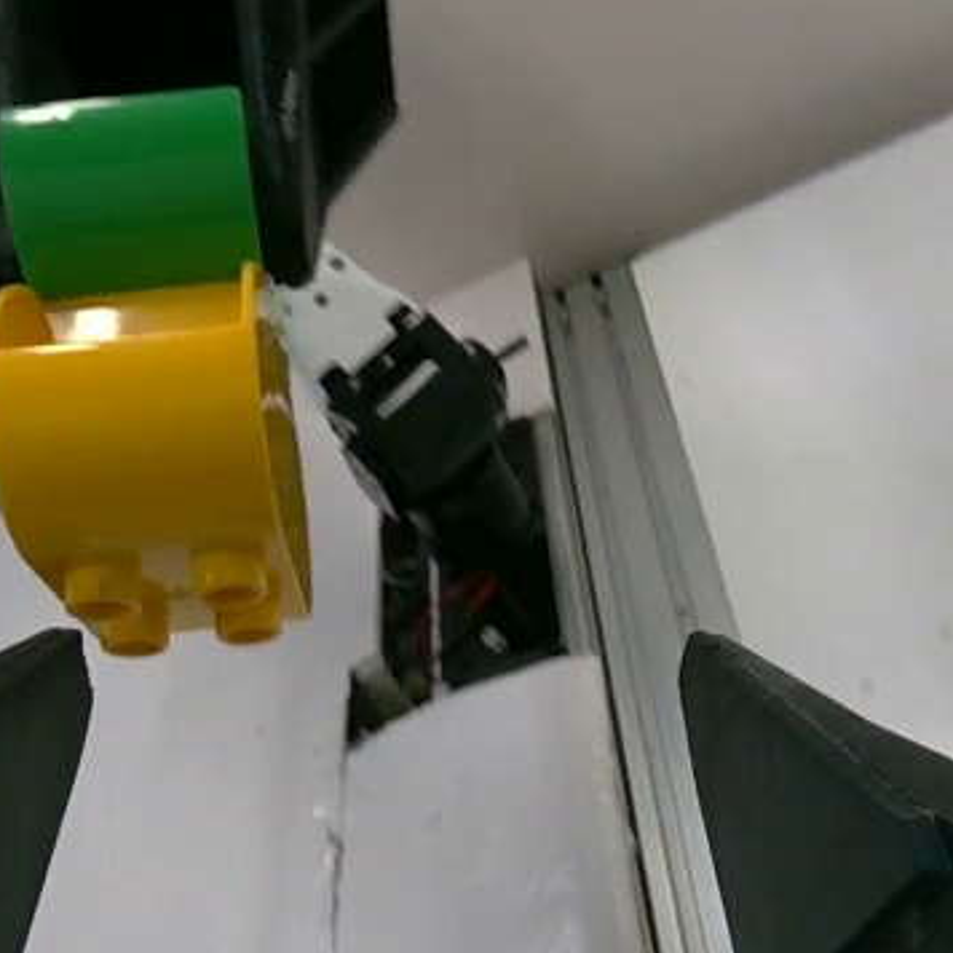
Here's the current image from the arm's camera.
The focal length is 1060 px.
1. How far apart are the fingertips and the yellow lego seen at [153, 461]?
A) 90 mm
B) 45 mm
B) 45 mm
